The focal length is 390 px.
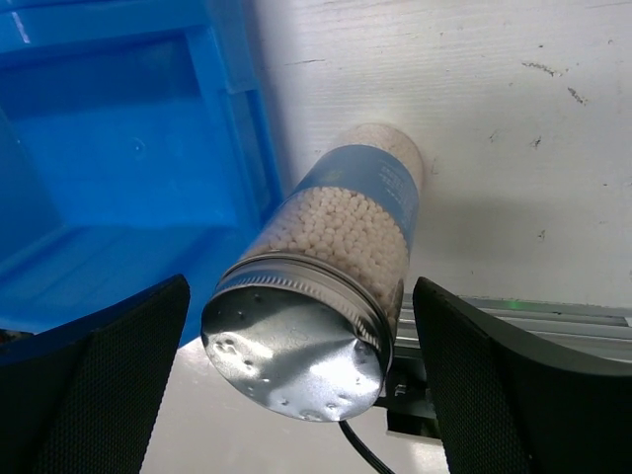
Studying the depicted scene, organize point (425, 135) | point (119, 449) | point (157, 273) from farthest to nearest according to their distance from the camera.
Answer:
point (157, 273)
point (425, 135)
point (119, 449)

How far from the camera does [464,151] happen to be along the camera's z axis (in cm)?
21.1

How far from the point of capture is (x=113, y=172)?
28.7 cm

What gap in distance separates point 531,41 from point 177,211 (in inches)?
9.56

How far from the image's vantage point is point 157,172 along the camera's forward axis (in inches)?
10.83

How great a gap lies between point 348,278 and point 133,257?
20.8cm

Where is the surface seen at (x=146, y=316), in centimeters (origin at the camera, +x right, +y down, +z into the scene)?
(-5.0, 2.2, 11.4)

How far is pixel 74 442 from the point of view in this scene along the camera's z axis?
0.081 metres

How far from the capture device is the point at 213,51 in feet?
0.540

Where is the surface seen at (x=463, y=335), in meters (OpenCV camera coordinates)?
(0.038, 0.024, 0.098)

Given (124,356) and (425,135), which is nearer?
(124,356)

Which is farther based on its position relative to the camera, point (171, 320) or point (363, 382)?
point (171, 320)

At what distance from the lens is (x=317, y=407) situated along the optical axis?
0.122m

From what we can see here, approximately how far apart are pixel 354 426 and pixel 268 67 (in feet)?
1.038

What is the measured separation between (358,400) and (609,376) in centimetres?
7.6

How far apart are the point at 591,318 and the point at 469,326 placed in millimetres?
202

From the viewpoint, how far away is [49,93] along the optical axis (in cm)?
26.6

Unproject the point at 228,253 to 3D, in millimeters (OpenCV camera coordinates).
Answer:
(-56, 7, 247)

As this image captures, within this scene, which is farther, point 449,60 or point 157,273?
point 157,273

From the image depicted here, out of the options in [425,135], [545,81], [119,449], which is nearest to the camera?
[119,449]

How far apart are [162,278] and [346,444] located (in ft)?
0.864

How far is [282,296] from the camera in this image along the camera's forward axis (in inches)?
4.10

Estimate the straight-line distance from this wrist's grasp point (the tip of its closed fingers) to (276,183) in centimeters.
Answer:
8.6

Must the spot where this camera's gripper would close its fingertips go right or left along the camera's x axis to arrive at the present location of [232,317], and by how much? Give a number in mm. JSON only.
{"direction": "left", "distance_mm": 18}

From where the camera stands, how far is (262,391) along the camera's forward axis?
126 millimetres

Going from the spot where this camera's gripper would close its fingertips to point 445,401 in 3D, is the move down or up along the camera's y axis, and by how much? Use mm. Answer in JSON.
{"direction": "down", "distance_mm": 29}

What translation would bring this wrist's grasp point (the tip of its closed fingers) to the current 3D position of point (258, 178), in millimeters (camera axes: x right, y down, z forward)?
(-24, -50, 52)
